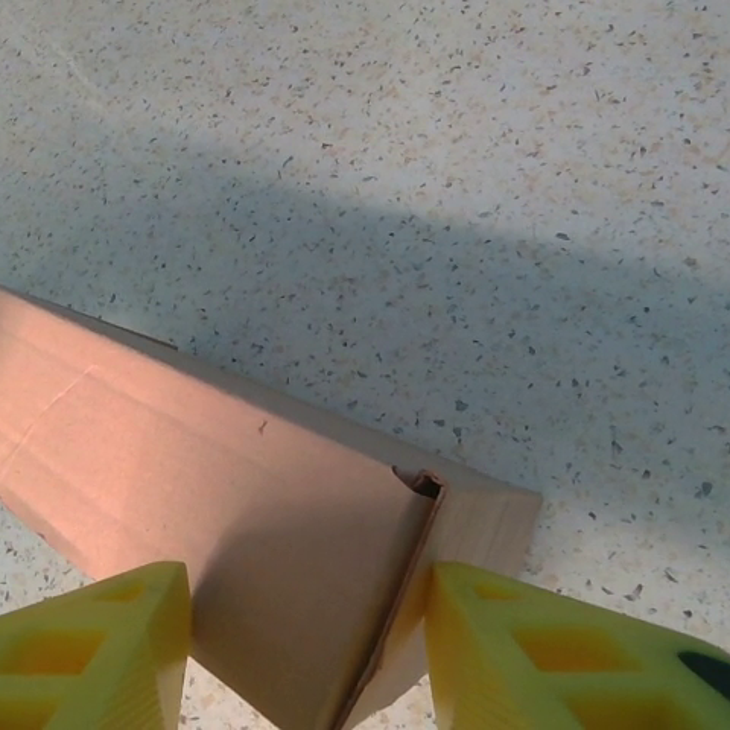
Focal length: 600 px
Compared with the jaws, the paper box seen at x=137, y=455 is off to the left.
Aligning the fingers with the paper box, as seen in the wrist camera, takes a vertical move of 10 mm up.
